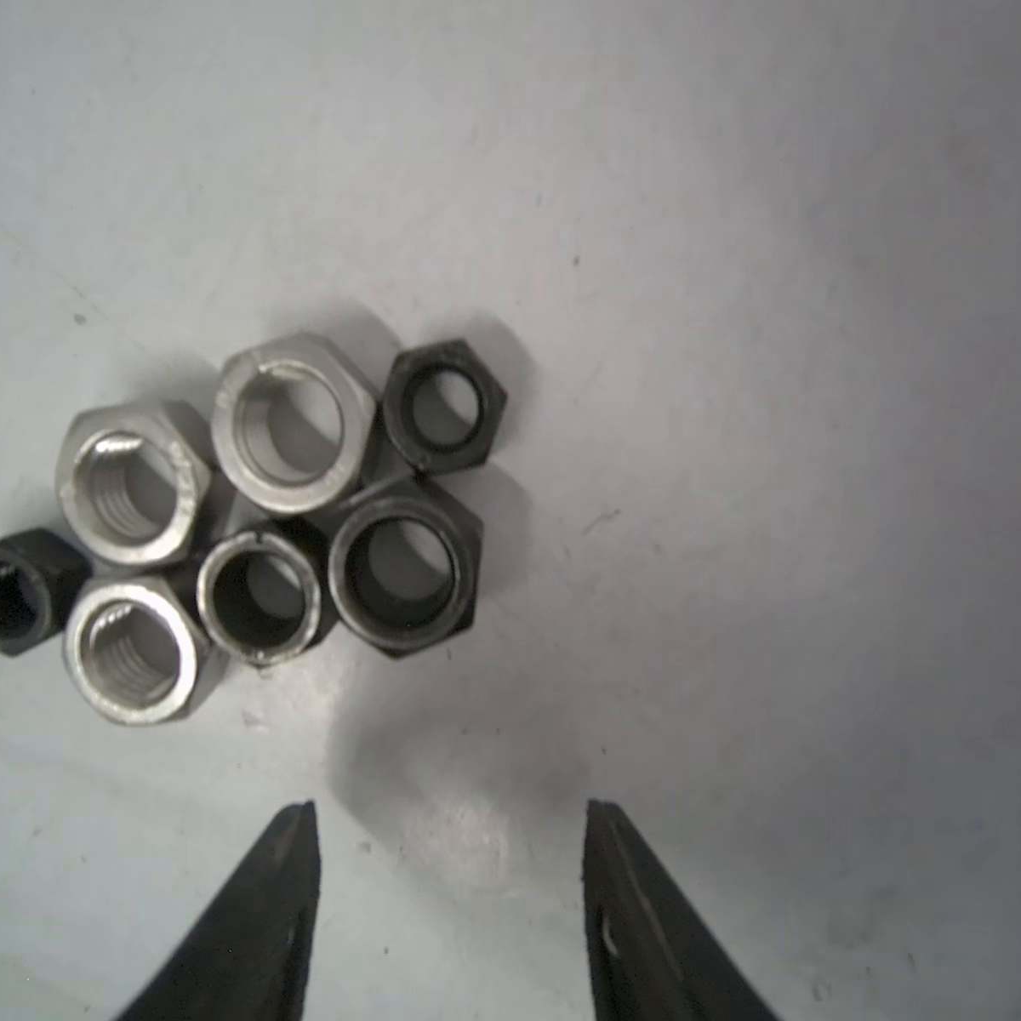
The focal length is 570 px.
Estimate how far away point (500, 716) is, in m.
0.10
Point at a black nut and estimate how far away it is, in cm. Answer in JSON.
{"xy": [20, 579], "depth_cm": 10.1}
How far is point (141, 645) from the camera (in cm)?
10.1
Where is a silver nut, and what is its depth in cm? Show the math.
Pixel: (287, 480)
Opposite edges: (214, 410), (369, 439)
Size in pixels = √((369 − 214)² + (439 − 410)²) = 158 px
True size ≈ 2.4 cm
Depth = focal length × true size / size in pixels = 570 × 2.4 / 158 = 8.7 cm
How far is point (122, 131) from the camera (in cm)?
9.1
